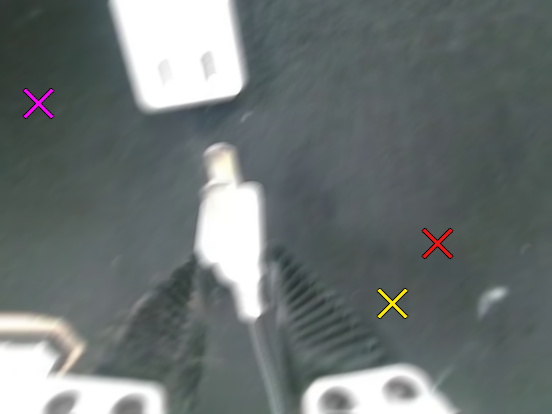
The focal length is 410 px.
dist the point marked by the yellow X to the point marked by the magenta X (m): 0.152
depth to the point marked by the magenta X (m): 0.134
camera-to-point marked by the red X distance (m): 0.164
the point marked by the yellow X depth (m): 0.174
